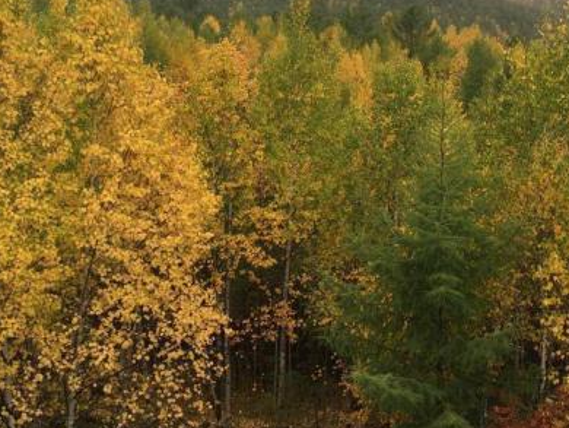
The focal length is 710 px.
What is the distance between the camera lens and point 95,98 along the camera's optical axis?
18.7 m

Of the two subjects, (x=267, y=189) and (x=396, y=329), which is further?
(x=267, y=189)

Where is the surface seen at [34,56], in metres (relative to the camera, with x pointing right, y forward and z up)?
(-5.85, 16.98, 3.72)

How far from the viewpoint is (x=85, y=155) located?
1816cm

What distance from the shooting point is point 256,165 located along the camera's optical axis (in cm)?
3024

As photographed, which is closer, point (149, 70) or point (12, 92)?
point (12, 92)

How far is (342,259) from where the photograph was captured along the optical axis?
31369mm

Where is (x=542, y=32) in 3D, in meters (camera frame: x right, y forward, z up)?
(8.26, 22.01, 5.80)

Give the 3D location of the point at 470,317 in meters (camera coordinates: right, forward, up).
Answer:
(4.74, 18.00, -2.62)

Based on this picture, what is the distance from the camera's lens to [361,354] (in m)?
20.6

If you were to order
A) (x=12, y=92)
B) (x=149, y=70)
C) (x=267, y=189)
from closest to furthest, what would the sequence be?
(x=12, y=92), (x=149, y=70), (x=267, y=189)

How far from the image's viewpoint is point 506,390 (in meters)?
19.6

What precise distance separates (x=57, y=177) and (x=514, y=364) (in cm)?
1688

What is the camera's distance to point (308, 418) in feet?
109

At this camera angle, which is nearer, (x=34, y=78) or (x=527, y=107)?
(x=34, y=78)

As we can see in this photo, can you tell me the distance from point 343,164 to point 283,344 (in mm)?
9092

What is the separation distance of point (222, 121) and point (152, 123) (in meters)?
9.62

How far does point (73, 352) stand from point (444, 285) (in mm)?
9417

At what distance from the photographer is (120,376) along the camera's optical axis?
2038 centimetres

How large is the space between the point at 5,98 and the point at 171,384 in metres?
8.15

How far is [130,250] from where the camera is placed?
58.4 feet

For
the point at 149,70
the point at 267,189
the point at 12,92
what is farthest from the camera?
the point at 267,189

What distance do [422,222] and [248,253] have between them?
12.2 meters
